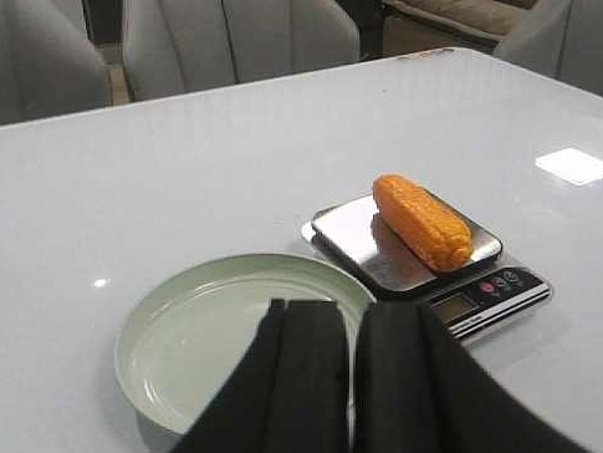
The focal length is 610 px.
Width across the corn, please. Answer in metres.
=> 0.045 meters
